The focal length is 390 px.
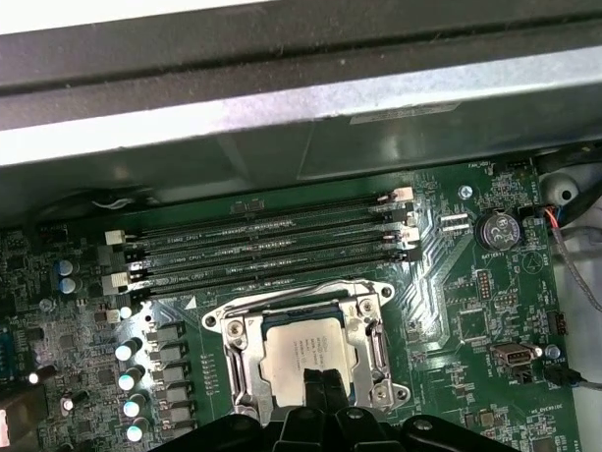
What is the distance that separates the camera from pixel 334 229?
20.6 centimetres

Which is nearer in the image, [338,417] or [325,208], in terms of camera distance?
[338,417]

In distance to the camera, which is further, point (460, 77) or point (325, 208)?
point (325, 208)

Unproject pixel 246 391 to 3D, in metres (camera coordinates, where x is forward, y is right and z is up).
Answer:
(0.199, -0.028, -0.086)

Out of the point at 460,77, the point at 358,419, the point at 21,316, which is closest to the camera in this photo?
the point at 460,77

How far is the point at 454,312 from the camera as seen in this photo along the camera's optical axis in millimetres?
211

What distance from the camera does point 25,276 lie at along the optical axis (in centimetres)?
19.9

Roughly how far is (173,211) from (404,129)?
0.13m

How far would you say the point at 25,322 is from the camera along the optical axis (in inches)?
7.80

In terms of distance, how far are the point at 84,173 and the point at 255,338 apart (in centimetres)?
11.2

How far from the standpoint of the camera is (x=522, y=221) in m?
0.21

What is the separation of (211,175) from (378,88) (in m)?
0.11

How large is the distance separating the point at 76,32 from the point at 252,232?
152 mm

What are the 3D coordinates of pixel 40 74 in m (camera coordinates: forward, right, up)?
(0.056, -0.037, 0.022)

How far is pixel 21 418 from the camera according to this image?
17.8 cm

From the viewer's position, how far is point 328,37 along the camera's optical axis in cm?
5.8

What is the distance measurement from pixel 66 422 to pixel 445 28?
239 mm

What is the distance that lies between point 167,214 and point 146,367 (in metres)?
0.08

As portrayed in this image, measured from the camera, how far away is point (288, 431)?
3.84 inches

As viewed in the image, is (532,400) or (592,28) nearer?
(592,28)

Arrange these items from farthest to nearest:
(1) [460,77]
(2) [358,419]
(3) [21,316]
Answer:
(3) [21,316]
(2) [358,419]
(1) [460,77]

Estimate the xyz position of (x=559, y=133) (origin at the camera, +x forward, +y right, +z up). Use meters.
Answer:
(0.180, 0.121, 0.043)

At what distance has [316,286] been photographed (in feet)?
0.67
